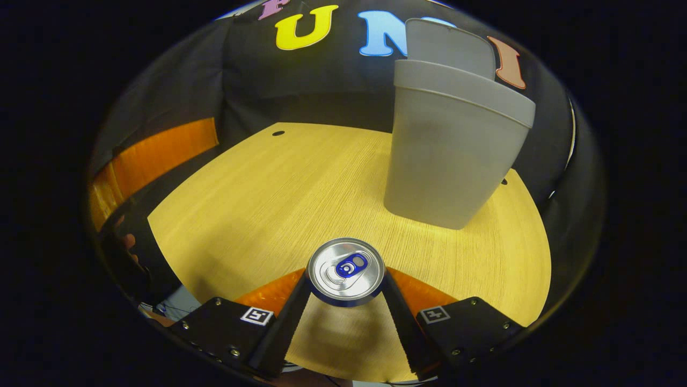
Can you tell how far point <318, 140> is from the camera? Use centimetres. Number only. 55.5
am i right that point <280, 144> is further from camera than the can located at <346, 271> Yep.
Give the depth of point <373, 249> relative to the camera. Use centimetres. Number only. 13.6
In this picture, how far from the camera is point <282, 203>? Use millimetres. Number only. 341
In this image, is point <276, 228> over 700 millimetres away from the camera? Nope.
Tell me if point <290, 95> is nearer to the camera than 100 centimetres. Yep.
